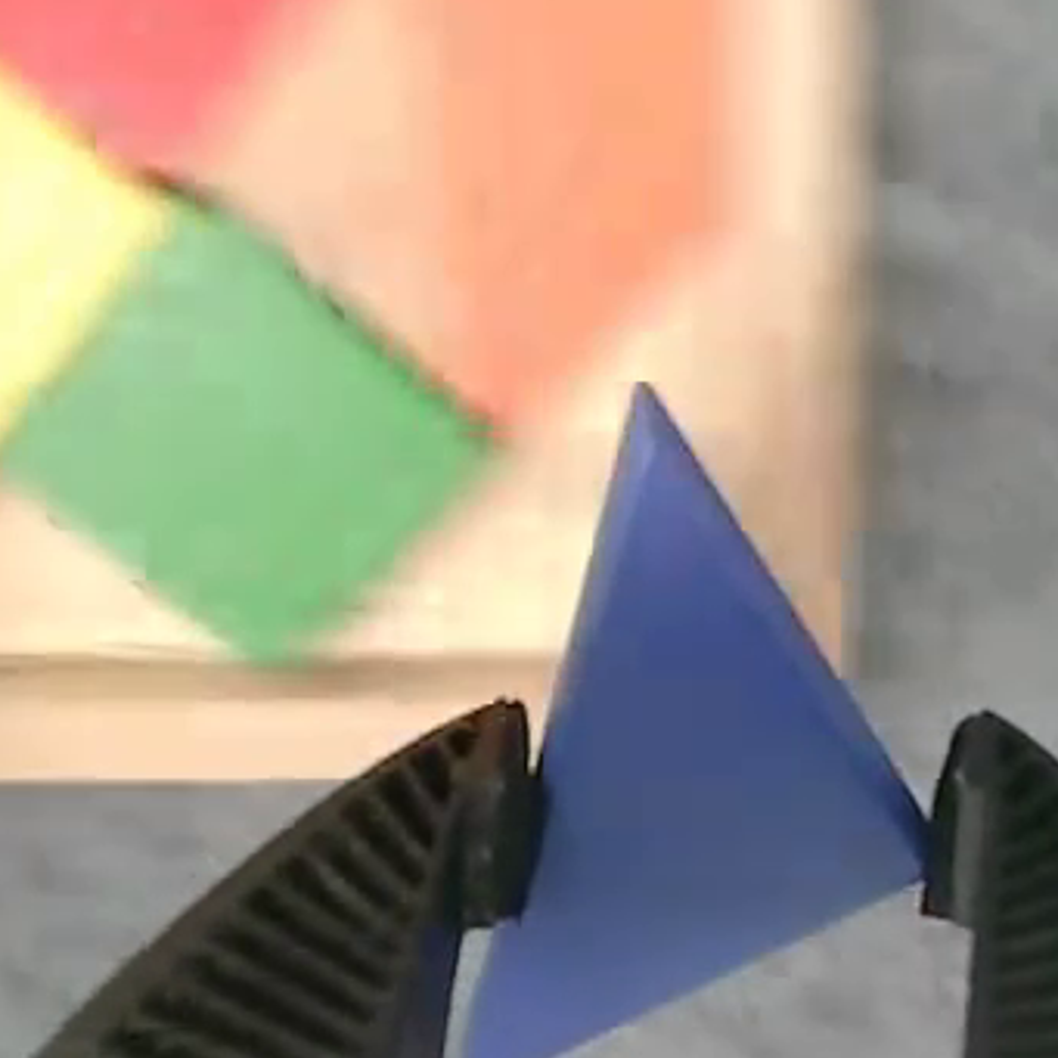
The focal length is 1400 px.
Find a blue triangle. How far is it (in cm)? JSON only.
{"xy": [736, 811], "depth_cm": 11.3}
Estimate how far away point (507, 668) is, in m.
0.152
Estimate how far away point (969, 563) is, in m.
0.150
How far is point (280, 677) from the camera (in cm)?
15.2
